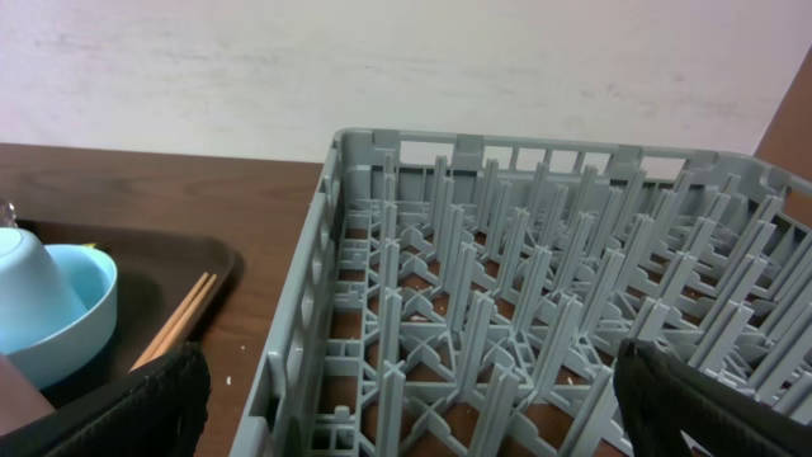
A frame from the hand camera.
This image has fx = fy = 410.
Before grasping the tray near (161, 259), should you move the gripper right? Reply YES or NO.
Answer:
NO
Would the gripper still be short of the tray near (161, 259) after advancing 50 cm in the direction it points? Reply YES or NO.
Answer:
NO
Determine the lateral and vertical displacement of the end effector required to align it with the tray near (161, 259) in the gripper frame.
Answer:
left 22.8 cm, then down 11.6 cm
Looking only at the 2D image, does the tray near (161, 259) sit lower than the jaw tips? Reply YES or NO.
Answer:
NO
